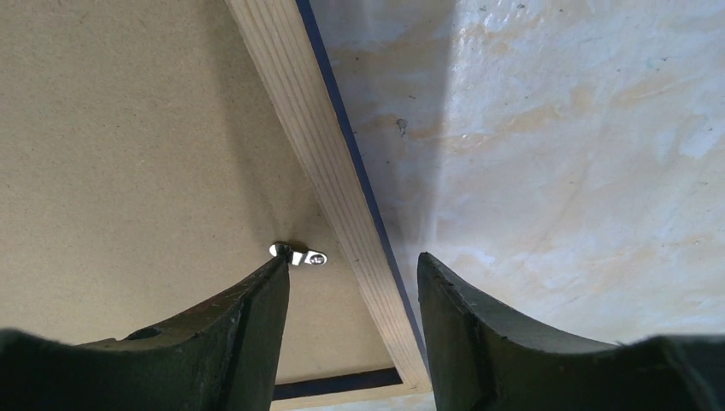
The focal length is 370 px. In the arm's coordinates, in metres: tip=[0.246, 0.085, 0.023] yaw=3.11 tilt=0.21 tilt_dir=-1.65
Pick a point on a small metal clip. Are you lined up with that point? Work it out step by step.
Small metal clip: at (300, 254)
Where the gripper would land: (352, 259)
Offset right in the picture ≈ -0.021 m
Offset up in the picture ≈ 0.000 m
Picture right, in the arm's axes = (cos(yaw), sin(yaw)) = (cos(3.11), sin(3.11)) = (-1.000, 0.032)
Picture up, in the arm's axes = (-sin(yaw), cos(yaw)) = (-0.032, -1.000)
Move = offset right · picture right + offset up · picture up = -0.021 · (-1.000, 0.032) + 0.000 · (-0.032, -1.000) = (0.021, -0.001) m
New position = tip + move = (0.246, 0.085) + (0.021, -0.001) = (0.267, 0.084) m
Distance to move = √(0.021² + (-0.001)²) = 0.021 m
Lined up (within 0.02 m)? 0.021 ≥ 0.02, so no
